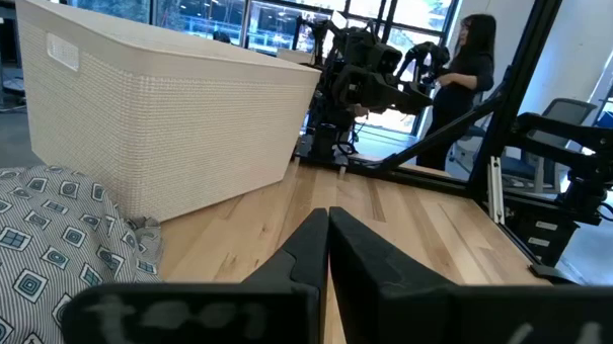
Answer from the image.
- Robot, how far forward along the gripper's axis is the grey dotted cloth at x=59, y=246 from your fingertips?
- 107 millimeters
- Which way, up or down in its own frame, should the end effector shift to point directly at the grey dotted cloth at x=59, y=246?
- down
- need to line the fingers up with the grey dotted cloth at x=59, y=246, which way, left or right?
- left
